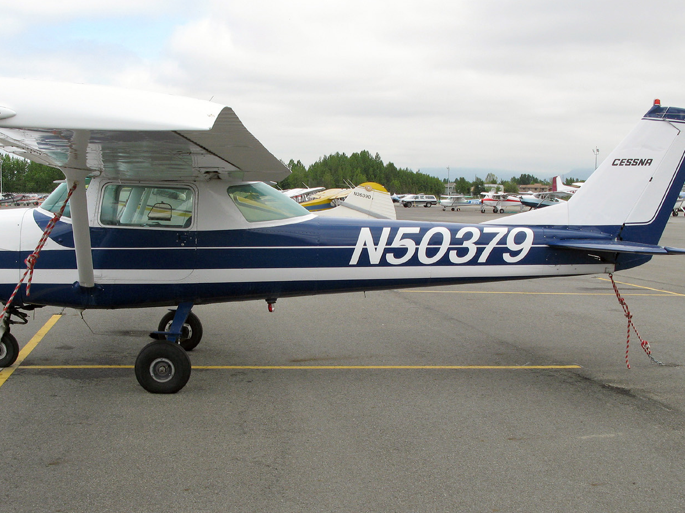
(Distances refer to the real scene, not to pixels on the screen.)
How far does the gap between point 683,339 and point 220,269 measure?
19.1 ft

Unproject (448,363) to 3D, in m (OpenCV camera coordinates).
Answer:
(1.09, 1.11, 6.18)

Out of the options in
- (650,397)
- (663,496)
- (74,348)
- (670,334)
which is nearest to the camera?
(663,496)

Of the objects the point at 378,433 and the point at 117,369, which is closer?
the point at 378,433

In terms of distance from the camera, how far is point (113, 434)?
13.3 feet

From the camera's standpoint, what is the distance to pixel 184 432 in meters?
4.14

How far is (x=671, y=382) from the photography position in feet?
18.7

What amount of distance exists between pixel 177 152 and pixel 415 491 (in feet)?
9.60

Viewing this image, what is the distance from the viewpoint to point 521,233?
19.5ft

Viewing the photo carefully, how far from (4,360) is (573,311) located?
796 cm

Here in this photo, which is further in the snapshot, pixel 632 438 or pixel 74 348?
pixel 74 348

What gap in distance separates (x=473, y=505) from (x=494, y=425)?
1.29m

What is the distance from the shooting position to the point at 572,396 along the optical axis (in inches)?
206

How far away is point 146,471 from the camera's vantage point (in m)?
3.52

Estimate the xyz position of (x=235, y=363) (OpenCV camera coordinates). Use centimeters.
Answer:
(-110, 110, 596)

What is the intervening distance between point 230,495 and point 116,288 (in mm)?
2704

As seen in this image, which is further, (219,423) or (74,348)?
(74,348)

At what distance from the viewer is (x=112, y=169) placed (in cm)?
502

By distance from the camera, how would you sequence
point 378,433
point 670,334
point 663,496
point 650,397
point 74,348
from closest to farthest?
point 663,496 < point 378,433 < point 650,397 < point 74,348 < point 670,334

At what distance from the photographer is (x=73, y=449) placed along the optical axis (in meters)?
3.78

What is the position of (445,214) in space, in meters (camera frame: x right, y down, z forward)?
(8.25, -3.38, 47.92)

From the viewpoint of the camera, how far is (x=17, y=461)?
3584mm

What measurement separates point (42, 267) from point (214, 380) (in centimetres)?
189
